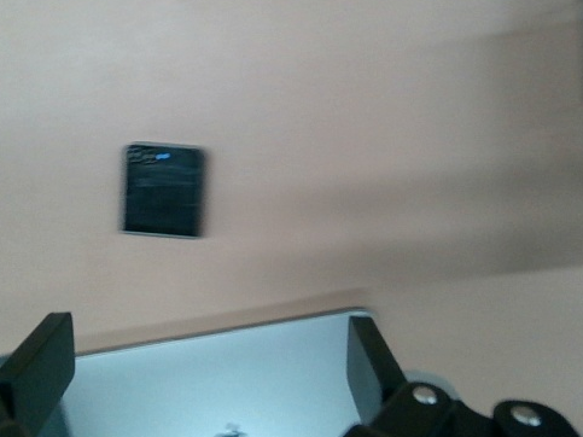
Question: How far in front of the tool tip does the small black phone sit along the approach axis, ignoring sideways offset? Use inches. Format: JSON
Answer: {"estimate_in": 10.5}

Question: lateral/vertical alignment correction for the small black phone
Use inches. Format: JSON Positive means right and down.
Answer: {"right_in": -2.4, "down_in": -0.6}

